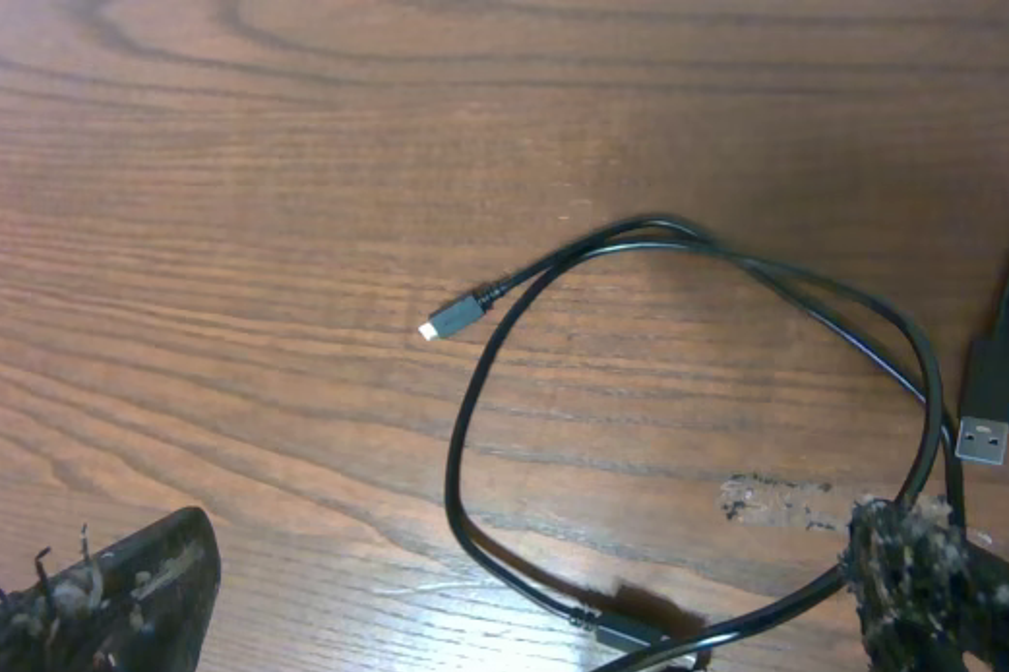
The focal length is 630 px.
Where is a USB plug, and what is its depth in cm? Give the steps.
Position in the image: (994, 388)
Edge pixels: (981, 461), (1001, 339)
Size in pixels = sqrt((1001 - 981)^2 + (461 - 339)^2) = 124 px
Physical size: about 3.9 cm
Depth = focal length * physical size / size in pixels = 630 * 3.9 / 124 = 19.8 cm
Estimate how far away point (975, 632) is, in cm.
7.0
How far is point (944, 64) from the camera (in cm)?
21.4
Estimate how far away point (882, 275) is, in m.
0.212
